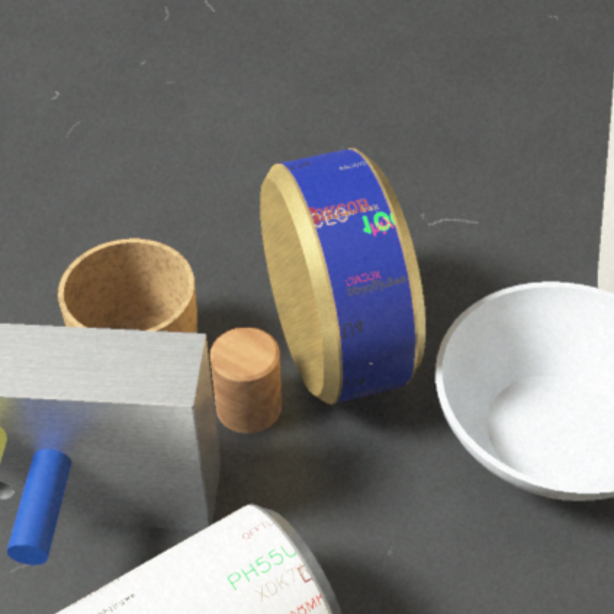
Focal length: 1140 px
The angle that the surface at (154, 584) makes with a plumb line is 68°.
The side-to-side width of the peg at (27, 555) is 12mm.
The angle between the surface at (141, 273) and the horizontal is 87°.
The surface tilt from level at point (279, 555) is 5°.
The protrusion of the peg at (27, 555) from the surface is 33mm.
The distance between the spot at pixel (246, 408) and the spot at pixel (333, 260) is 69mm.
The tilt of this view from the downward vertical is 41°.
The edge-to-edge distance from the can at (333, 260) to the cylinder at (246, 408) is 9mm.
